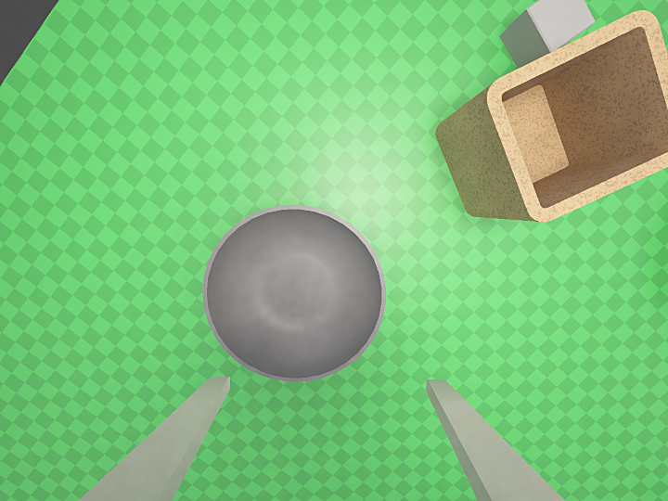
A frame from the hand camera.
Are the camera and the bowl located at (294, 293) separated by more than 40 centimetres? no
which of the bin located at (564, 126) and the cube located at (545, 29) does the camera see from farther away the bin
From this vantage point, how far off is pixel (394, 88)? A rough figure will do. Don't use digits. twenty-three centimetres
How far away from the viewer does pixel (311, 396) sit? A rough figure will do. Don't use digits. twenty-six centimetres
Let me check the distance from the bin located at (564, 126) to the bowl located at (294, 293). A rough figure will do. Don't use digits. twenty-four centimetres
